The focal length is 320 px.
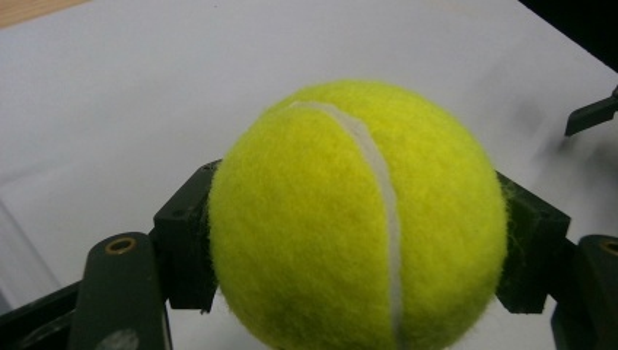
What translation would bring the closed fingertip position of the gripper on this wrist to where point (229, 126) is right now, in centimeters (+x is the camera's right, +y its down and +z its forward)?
(-7.0, -3.9, 12.7)

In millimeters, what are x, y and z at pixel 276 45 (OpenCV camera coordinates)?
(-30, -117, 286)

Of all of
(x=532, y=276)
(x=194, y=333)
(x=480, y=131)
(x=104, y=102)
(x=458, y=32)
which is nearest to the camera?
(x=532, y=276)

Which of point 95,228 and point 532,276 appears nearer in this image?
point 532,276

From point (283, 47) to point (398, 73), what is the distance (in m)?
0.115

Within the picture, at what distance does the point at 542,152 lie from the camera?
31.3 cm

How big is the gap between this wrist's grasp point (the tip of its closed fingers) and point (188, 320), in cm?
12.9

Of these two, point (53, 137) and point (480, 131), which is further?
point (480, 131)

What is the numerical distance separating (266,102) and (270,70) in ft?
0.114

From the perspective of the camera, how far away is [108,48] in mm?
242

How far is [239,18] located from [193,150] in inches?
5.70

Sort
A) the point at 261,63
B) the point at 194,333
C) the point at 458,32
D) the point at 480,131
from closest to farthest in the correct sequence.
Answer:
the point at 194,333, the point at 261,63, the point at 480,131, the point at 458,32

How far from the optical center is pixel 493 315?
223 mm

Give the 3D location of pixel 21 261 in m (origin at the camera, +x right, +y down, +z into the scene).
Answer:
(-0.157, 0.047, 0.172)

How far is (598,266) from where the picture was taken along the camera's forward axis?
62 mm

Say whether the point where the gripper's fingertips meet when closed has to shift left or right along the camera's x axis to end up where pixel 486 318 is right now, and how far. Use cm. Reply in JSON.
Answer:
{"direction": "right", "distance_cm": 11.4}

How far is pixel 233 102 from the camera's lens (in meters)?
0.249

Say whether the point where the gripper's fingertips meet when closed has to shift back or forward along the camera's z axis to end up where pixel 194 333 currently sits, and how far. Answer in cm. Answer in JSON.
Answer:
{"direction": "forward", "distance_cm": 6.3}

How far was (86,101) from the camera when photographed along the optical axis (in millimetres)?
220

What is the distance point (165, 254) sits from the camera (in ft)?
0.230

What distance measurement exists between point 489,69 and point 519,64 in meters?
0.051

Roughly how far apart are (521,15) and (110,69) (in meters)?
0.485

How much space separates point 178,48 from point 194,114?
66 mm

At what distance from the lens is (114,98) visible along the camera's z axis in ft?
0.741

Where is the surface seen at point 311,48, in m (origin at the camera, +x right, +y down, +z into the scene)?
(0.002, -0.118, 0.295)

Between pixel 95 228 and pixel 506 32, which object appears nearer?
pixel 95 228

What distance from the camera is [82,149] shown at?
0.673 ft
